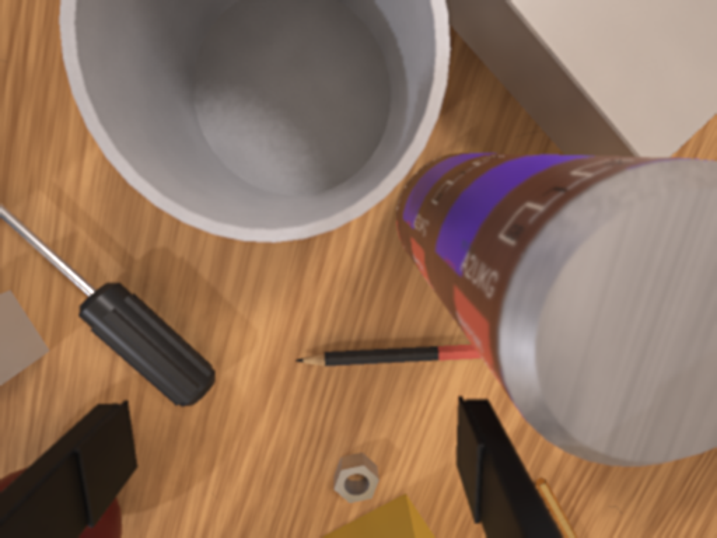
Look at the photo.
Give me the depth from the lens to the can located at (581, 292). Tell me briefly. Estimated at 7cm.
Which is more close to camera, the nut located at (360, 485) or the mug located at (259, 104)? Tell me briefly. Looks like the mug.
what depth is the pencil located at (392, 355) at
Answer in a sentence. It's about 21cm away.
